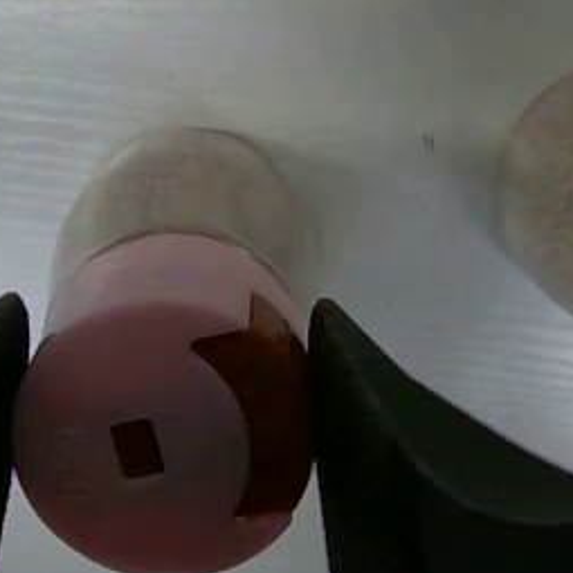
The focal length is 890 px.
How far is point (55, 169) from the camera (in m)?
0.23
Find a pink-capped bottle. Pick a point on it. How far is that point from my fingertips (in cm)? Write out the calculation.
Where the fingertips would meet: at (167, 318), depth ≈ 14.9 cm
Pink-capped bottle: at (160, 434), depth ≈ 12.4 cm
Forward = object depth - fingertip depth = 12.4 - 14.9 = -2.5 cm
Right of the fingertips ≈ 0.0 cm
Down from the fingertips ≈ 1.3 cm
Distance = sqrt(forward^2 + right^2 + down^2) = sqrt((-2.5)^2 + 0.0^2 + 1.3^2) = 2.8 cm
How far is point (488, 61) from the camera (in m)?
0.22
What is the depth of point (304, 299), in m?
0.23
